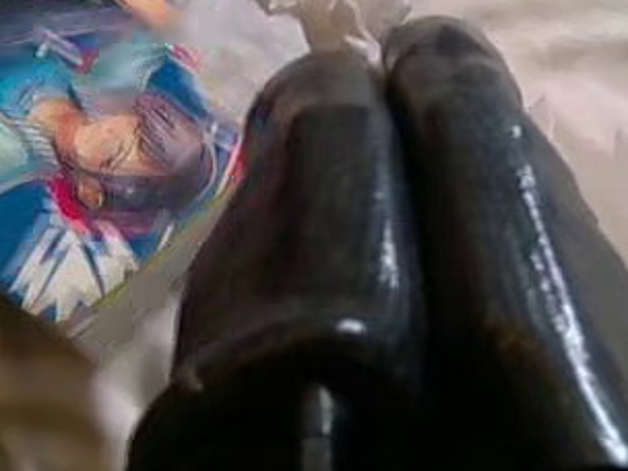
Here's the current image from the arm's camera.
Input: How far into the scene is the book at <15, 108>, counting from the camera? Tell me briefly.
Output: Looks like 10.8 inches.
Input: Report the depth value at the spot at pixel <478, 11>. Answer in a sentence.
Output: That's 12.5 inches.
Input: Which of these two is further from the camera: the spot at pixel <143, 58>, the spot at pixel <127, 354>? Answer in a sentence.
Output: It would be the spot at pixel <143, 58>.
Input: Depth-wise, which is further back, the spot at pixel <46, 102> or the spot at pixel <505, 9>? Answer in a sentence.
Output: That's the spot at pixel <505, 9>.
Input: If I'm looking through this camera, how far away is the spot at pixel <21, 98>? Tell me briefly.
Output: 10.9 inches from the camera.
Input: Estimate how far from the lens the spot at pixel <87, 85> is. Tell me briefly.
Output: About 11.0 inches from the camera.
